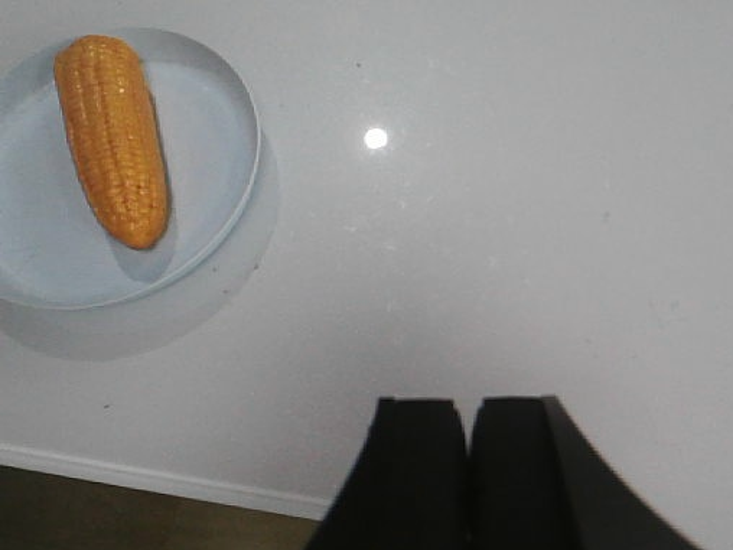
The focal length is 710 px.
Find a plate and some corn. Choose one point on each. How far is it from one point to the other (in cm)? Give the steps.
Plate: at (62, 262), depth ≈ 40.3 cm
Corn: at (107, 107), depth ≈ 39.3 cm
Difference across the image ≈ 9.0 cm
Depth difference = 40.3 − 39.3 = 1.0 cm
Distance = √(difference across the image² + depth difference²) = √(9.0² + 1.0²) = 9.1 cm
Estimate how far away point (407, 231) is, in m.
0.405
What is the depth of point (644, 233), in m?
0.398
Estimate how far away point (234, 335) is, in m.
0.386
